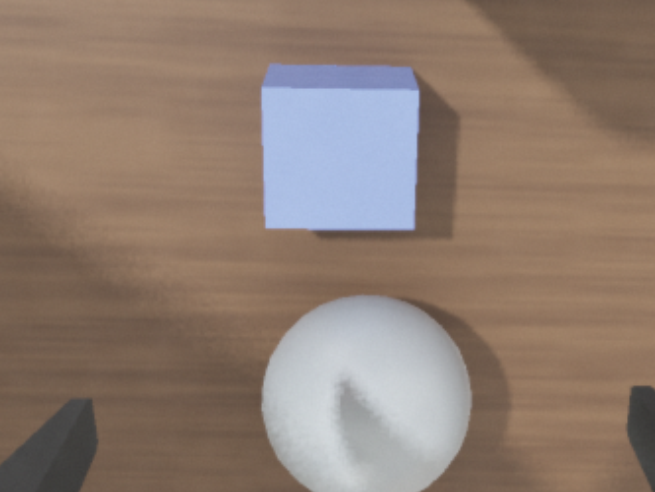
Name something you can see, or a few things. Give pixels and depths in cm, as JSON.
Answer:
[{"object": "block", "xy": [339, 146], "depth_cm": 22.6}, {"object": "ball", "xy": [366, 400], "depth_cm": 22.4}]

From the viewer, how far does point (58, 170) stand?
26.0 centimetres

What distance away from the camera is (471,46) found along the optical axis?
0.245 meters

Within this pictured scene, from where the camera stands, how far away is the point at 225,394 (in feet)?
0.936

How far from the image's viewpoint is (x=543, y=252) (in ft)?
0.875

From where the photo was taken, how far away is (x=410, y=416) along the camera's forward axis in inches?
8.89
